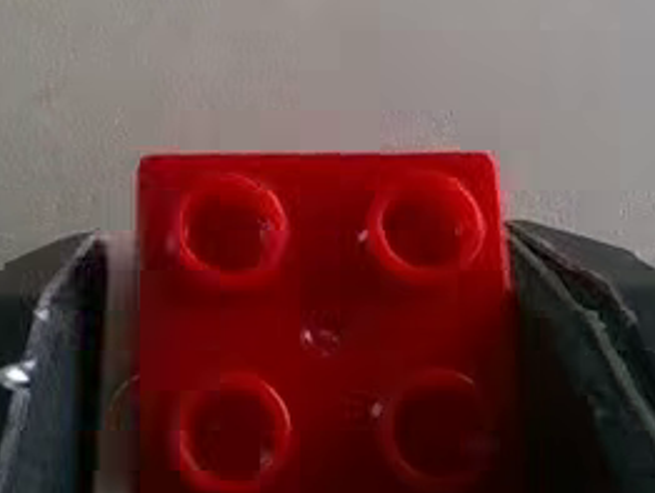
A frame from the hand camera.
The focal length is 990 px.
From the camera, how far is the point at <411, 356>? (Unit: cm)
8.6 cm.
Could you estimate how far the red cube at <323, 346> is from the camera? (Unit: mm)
86 mm.
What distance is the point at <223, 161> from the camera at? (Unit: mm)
86 mm.
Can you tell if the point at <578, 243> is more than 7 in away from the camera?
No.
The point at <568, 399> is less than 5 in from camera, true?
Yes.
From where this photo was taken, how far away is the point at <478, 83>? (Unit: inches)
5.1 in.
